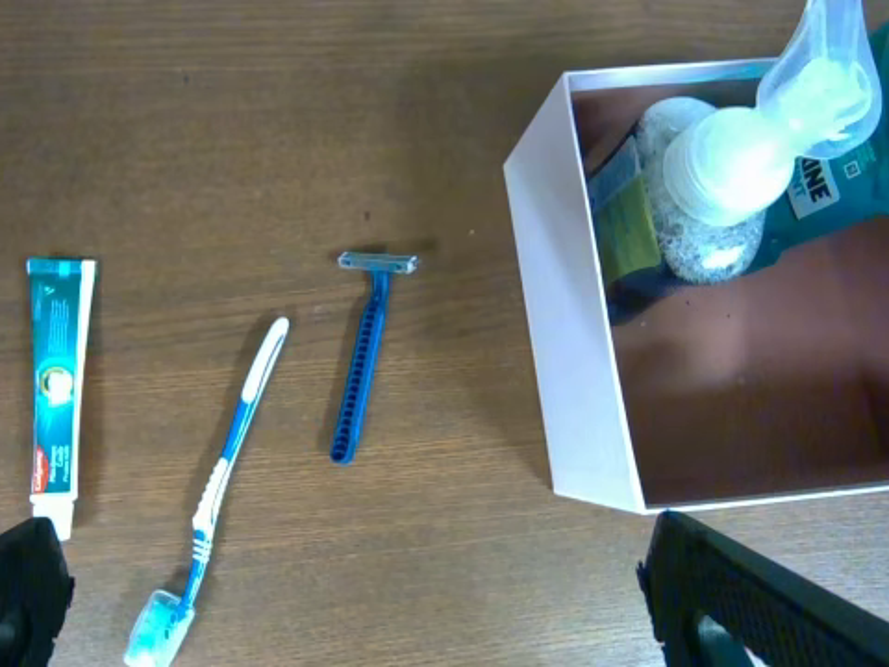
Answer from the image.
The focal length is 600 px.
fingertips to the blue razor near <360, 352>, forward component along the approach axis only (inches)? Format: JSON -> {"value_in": 8.5}
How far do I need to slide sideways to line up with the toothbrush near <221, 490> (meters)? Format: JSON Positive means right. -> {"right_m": -0.071}
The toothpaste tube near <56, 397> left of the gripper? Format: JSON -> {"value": true}
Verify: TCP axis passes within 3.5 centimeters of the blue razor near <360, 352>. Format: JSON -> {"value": false}
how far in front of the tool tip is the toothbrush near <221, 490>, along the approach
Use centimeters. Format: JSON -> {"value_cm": 17.0}
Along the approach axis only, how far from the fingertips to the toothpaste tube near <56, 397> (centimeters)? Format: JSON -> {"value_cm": 18.3}
